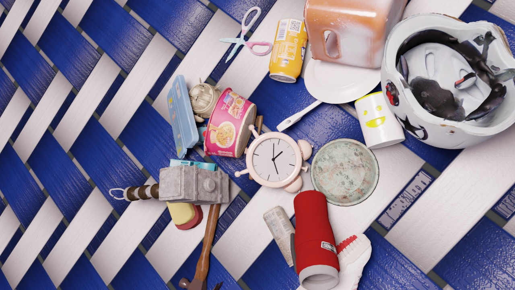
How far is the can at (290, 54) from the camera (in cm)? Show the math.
Endpoints: (295, 19), (281, 82)
Real size: about 15.7 cm
Apparent size = sqrt((295 - 281)^2 + (82 - 19)^2) = 65 px
Focal length: about 370 px
Depth = focal length * real size / apparent size = 370 * 15.7 / 65 = 89.4 cm
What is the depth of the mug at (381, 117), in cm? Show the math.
Endpoints: (371, 93), (387, 146)
Real size: about 11.9 cm
Apparent size = sqrt((387 - 371)^2 + (146 - 93)^2) = 55 px
Depth = focal length * real size / apparent size = 370 * 11.9 / 55 = 80.1 cm
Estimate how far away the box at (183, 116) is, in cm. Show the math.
Endpoints: (175, 77), (191, 148)
Real size: about 19.9 cm
Apparent size = sqrt((191 - 175)^2 + (148 - 77)^2) = 73 px
Depth = focal length * real size / apparent size = 370 * 19.9 / 73 = 100.9 cm
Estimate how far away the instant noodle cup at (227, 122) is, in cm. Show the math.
Endpoints: (231, 88), (207, 156)
Real size: about 17.5 cm
Apparent size = sqrt((231 - 207)^2 + (156 - 88)^2) = 72 px
Depth = focal length * real size / apparent size = 370 * 17.5 / 72 = 89.9 cm
